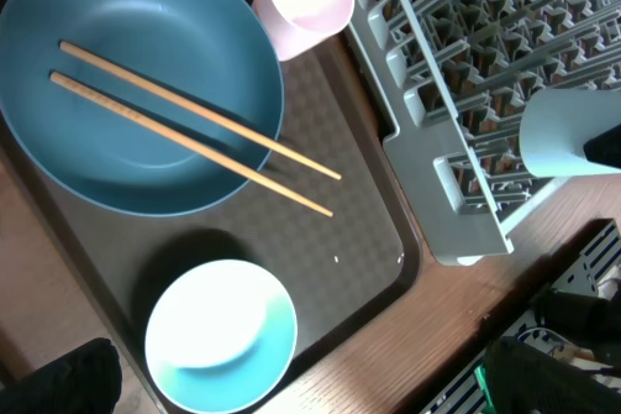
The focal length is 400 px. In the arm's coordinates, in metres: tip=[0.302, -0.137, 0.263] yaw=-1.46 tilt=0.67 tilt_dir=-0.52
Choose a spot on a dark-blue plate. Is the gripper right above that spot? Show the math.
Dark-blue plate: pixel (187, 38)
Going straight down, the gripper lands at: (164, 274)
Error right in the picture ≈ 0.011 m
Error up in the picture ≈ 0.203 m
Picture right, in the arm's axes = (cos(yaw), sin(yaw)) = (cos(-1.46), sin(-1.46)) = (0.111, -0.994)
Picture up, in the arm's axes = (-sin(yaw), cos(yaw)) = (0.994, 0.111)
Move = error right × picture right + error up × picture up = 0.011 × (0.111, -0.994) + 0.203 × (0.994, 0.111) = (0.203, 0.012) m
Target = tip + move = (0.302, -0.137) + (0.203, 0.012) = (0.505, -0.125) m
Length of the move = √(0.203² + 0.012²) = 0.203 m
Lined up (within 0.02 m)? 0.203 ≥ 0.02, so no
